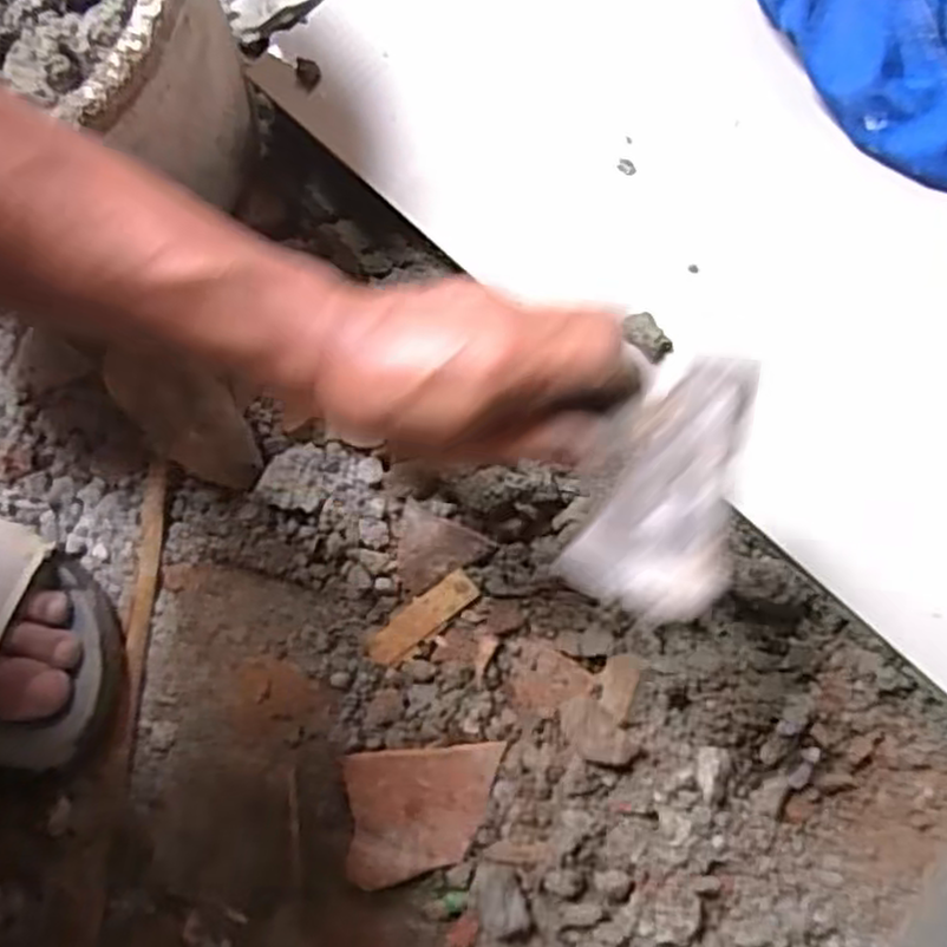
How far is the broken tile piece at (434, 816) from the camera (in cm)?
43.6
